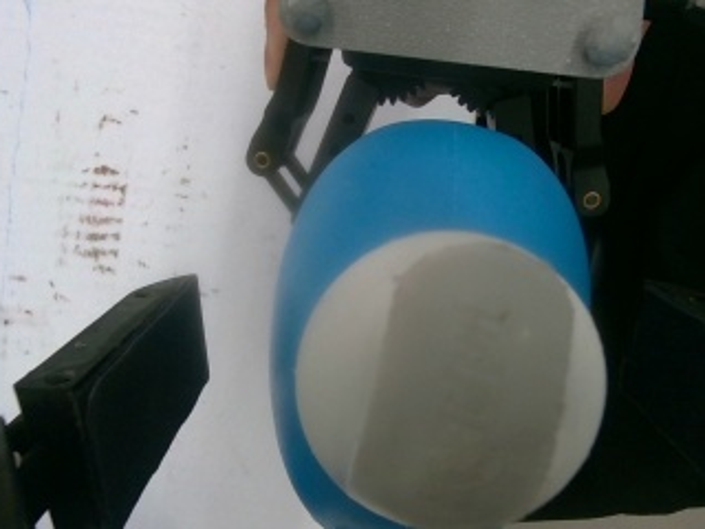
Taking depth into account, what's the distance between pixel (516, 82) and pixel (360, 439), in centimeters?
8.4 cm
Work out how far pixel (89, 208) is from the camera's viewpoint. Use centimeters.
32.8 cm
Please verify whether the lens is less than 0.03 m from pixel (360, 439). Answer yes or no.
no
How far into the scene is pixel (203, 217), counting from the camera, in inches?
12.8 in
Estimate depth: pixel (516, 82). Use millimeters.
104 mm
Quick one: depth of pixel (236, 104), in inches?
12.7 in
